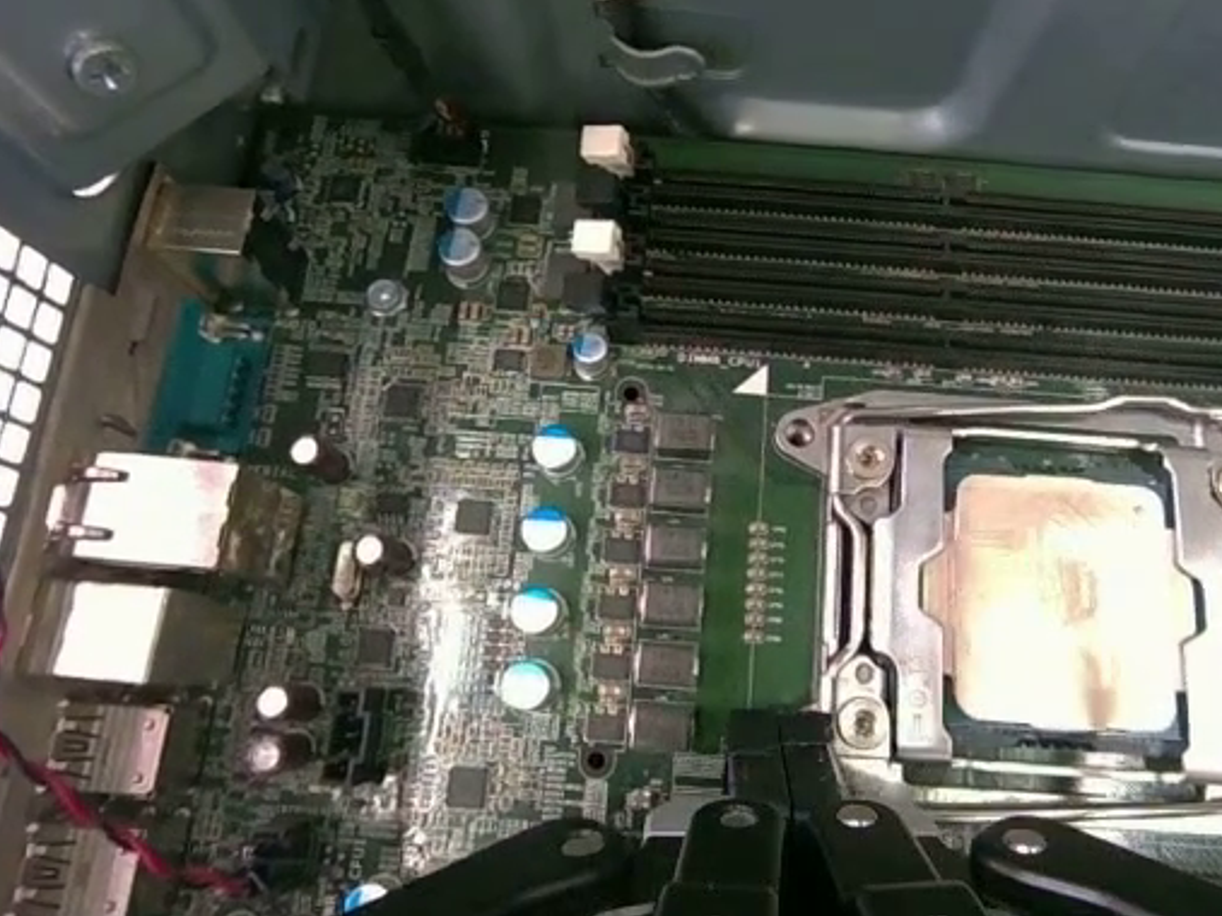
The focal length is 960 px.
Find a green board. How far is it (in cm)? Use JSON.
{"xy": [435, 497], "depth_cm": 17.5}
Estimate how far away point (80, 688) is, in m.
0.145
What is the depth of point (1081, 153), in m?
0.199
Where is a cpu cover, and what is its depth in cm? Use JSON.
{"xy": [1047, 606], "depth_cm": 16.6}
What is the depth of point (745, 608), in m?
0.171
